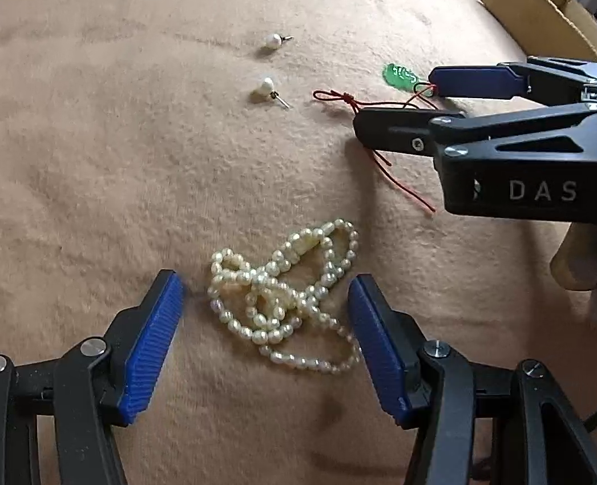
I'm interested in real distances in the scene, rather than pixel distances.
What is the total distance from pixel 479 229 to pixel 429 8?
8.09 inches

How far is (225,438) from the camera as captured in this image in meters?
0.102

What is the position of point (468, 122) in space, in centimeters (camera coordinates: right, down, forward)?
(5.7, -3.7, 10.2)

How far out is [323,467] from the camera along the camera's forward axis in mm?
105

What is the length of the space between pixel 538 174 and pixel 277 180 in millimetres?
96

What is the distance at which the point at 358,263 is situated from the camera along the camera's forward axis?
0.134m

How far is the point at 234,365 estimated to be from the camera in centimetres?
11.1

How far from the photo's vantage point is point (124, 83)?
13.8 centimetres

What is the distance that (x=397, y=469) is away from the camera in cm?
10.9

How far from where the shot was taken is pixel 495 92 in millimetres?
161

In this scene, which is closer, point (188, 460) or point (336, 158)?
point (188, 460)

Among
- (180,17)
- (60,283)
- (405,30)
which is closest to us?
(60,283)

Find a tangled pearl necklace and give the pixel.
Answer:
[289,298]

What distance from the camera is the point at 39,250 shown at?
10.5 cm

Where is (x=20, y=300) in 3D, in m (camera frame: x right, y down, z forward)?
(-0.099, 0.025, 0.097)

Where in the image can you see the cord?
[383, 161]

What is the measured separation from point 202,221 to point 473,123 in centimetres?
10.0

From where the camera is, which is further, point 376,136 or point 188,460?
point 376,136

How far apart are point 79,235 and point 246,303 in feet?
0.218

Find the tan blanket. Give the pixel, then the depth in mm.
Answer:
[46,150], 118 mm
